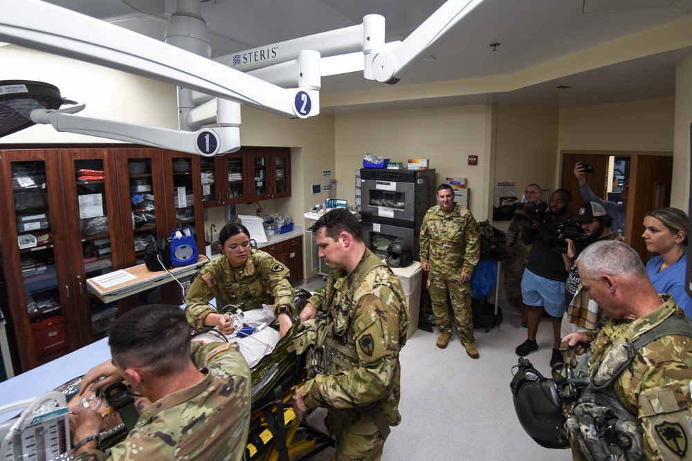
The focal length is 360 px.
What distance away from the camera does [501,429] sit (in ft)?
8.43

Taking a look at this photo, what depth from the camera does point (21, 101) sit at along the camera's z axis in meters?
1.23

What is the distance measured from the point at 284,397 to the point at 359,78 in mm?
2857

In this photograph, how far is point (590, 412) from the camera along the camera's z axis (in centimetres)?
130

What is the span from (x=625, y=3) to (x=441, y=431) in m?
2.75

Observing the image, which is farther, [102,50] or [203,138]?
[203,138]

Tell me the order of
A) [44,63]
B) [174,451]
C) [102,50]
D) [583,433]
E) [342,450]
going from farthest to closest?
[44,63] > [342,450] > [583,433] > [174,451] > [102,50]

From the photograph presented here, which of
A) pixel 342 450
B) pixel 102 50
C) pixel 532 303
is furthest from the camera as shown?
pixel 532 303

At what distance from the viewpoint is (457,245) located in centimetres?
353

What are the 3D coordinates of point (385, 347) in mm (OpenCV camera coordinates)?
(157, 471, 1463)

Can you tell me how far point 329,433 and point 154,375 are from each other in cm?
149

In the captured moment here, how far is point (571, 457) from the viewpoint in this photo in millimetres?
2293

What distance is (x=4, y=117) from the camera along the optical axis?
1.30 m

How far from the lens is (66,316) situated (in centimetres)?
302

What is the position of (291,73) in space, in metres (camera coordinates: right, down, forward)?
(-0.18, -0.53, 1.22)

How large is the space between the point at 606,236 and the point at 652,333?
195cm

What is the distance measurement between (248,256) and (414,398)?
174 centimetres

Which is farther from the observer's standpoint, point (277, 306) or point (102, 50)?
point (277, 306)

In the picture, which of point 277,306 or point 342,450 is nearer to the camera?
point 342,450

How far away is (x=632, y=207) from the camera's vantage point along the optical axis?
2.66m

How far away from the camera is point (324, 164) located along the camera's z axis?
5445 millimetres

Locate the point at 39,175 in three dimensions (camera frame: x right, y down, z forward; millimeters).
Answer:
(-2406, -430, 2854)

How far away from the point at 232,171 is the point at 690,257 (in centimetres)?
417
